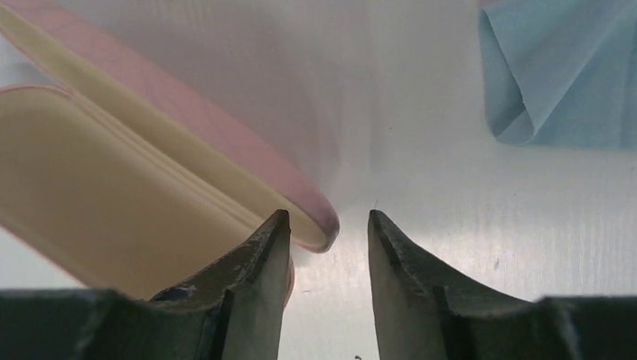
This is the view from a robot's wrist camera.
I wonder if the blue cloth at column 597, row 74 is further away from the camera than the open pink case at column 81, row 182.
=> no
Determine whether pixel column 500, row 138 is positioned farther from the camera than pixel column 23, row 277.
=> no
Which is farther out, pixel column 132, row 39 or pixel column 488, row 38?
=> I think pixel column 132, row 39.
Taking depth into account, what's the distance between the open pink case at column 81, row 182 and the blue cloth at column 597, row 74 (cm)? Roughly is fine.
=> Approximately 21 centimetres.
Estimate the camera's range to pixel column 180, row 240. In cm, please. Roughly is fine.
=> 16 centimetres from the camera.
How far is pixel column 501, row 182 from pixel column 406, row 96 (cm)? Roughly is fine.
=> Approximately 5 centimetres.
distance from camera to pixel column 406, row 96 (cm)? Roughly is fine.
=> 16 centimetres, roughly.
